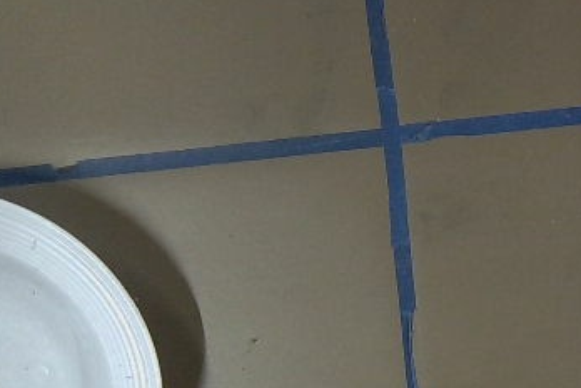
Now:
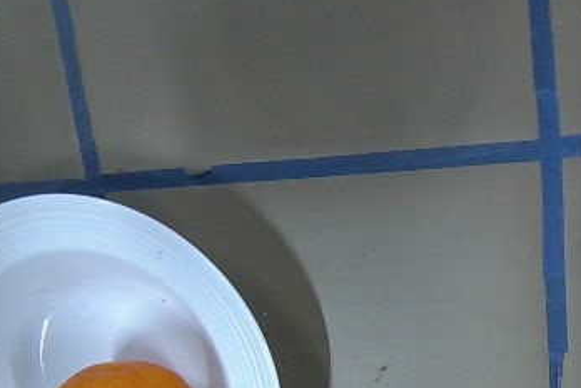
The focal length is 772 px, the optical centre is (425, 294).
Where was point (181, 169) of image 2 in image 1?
[48, 165]
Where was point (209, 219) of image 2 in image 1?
[78, 212]
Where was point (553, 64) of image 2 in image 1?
[389, 65]
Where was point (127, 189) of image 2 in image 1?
out of view
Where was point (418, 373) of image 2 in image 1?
[286, 342]
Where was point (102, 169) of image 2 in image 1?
out of view
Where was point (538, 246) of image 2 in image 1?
[386, 220]
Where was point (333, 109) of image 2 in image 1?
[197, 106]
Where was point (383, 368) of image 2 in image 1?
[253, 340]
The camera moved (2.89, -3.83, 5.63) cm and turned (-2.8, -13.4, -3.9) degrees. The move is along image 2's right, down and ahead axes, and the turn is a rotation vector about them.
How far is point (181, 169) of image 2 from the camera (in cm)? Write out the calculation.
Match in image 1: (48, 165)
Lens distortion: small
Without the rotation = (48, 165) rotated by (2.8, 13.4, 3.9) degrees = (259, 120)
Disparity in x = 259 - 181 = 78 px
Pixels from centre = 259 - 425 = -166 px
Depth = (focal length * move right - pixels from centre * move ahead) / disparity = (772 * 2.89 - (-166) * 5.63) / 78 = (2231.08 - (-934.58)) / 78 = 3165.66 / 78 = 40.6 cm
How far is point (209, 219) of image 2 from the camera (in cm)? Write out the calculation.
Match in image 1: (78, 212)
Lens distortion: small
Without the rotation = (78, 212) rotated by (2.8, 13.4, 3.9) degrees = (283, 165)
Disparity in x = 283 - 209 = 74 px
Pixels from centre = 283 - 425 = -142 px
Depth = (focal length * move right - pixels from centre * move ahead) / disparity = (772 * 2.89 - (-142) * 5.63) / 74 = (2231.08 - (-799.46)) / 74 = 3030.54 / 74 = 41.0 cm
